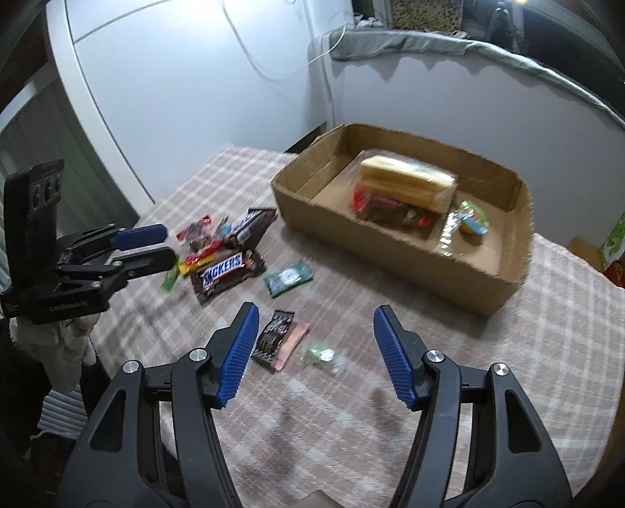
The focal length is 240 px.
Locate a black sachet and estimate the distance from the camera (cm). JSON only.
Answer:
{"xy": [273, 336], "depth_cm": 18.9}

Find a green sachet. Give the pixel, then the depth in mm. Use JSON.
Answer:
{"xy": [289, 277], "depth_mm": 236}

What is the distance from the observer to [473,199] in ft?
0.83

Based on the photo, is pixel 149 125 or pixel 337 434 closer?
pixel 337 434

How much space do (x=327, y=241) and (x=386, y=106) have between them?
57.3 centimetres

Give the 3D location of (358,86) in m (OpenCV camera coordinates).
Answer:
(0.135, -0.481, 0.599)

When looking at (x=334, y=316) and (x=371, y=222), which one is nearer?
(x=334, y=316)

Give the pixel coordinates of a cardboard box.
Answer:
(504, 273)

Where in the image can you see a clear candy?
(320, 353)

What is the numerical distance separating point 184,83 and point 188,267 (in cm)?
36.8

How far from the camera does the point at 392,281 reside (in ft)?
0.71

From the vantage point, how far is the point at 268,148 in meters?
0.61

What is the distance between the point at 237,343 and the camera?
81 millimetres

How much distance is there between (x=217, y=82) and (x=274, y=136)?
239 millimetres

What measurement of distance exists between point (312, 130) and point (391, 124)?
10.15 inches

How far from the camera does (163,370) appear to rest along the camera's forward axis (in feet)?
0.21

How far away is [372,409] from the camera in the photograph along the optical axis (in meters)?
0.15

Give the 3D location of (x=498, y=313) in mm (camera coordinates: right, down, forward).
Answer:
(174, 62, 172)

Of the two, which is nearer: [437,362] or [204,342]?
[437,362]

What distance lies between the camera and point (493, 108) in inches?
15.77

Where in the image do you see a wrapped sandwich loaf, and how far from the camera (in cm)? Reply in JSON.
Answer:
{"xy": [406, 183], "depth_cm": 21.9}

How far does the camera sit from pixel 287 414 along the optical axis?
0.16 meters
